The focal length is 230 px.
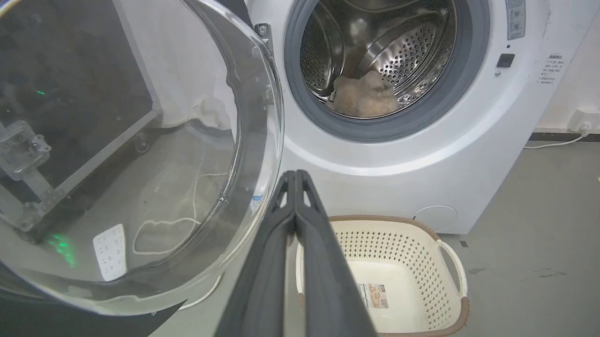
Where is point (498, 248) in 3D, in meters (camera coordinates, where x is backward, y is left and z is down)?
(-0.613, -0.548, 0.237)

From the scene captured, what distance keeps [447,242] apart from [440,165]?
0.29m

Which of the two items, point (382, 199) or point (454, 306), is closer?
point (454, 306)

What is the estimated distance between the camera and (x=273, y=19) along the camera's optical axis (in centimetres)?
37.9

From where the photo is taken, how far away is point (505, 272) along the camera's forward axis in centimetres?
56.1

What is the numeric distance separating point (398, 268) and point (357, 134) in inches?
14.39

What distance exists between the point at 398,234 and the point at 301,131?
1.112 ft

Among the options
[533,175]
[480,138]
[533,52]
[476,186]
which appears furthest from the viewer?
[533,175]

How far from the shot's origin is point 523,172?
0.84m

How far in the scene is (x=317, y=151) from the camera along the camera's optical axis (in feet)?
1.73

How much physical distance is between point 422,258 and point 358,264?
156 mm

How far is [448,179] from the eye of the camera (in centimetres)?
51.0

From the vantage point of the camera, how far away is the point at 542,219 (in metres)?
0.67

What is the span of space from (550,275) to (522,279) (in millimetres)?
81

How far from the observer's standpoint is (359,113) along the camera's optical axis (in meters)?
0.64

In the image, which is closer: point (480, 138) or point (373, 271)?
point (480, 138)

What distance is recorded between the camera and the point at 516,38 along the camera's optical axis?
34.7cm

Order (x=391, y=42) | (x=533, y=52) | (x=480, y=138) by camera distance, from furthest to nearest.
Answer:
(x=391, y=42) → (x=480, y=138) → (x=533, y=52)

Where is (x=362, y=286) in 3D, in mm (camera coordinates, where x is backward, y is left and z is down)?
(-552, -150, 299)

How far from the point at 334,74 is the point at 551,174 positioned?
0.90 m

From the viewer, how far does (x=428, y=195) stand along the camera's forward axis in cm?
54.7

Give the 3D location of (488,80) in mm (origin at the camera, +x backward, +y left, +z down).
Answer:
(-392, -332, -148)

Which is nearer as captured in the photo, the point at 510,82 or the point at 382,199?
the point at 510,82
